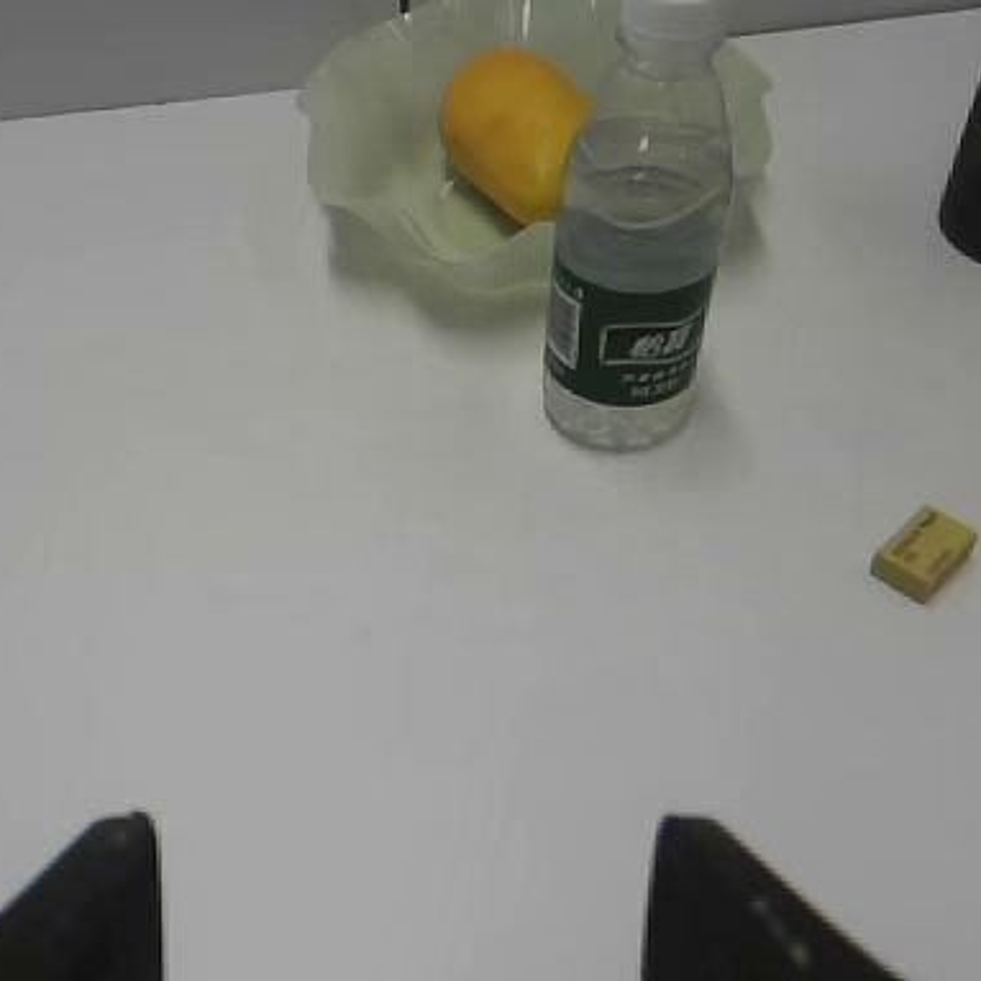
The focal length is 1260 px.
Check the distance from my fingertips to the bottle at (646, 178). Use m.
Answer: around 0.347 meters
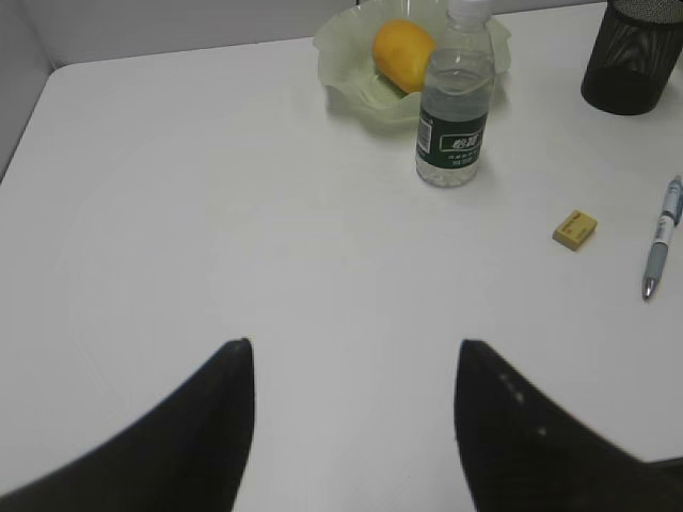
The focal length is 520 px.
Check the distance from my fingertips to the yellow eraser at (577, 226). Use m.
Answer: around 0.374 meters
